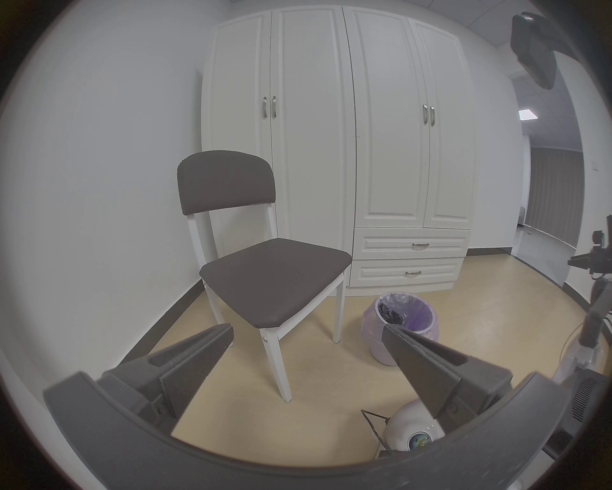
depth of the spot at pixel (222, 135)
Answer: 69.8 cm
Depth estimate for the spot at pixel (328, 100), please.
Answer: 61.3 cm
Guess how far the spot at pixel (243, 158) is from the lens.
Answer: 55.9 cm
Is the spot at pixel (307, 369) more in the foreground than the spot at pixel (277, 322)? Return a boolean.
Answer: false
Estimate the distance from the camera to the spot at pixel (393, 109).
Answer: 59.5 cm
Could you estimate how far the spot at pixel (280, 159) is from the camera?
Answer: 73.4 cm
